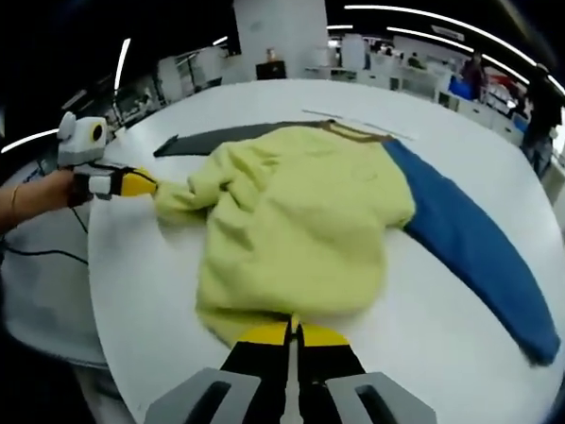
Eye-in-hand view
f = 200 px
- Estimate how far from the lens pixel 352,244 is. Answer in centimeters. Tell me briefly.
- Measured from the camera, pixel 352,244 is 13.3 cm away.
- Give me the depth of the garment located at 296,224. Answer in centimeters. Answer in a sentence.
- The distance between the camera and the garment located at 296,224 comes out to 14.5 cm.
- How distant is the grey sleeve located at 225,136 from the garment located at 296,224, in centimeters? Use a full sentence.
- The distance of the garment located at 296,224 from the grey sleeve located at 225,136 is about 33.3 cm.
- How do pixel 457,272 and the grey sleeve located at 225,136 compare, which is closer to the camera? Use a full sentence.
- Comparing pixel 457,272 and the grey sleeve located at 225,136, the smaller distance from the camera belongs to pixel 457,272.
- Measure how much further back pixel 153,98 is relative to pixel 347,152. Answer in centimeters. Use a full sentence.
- The offset in depth of pixel 153,98 relative to pixel 347,152 is 359.3 cm.
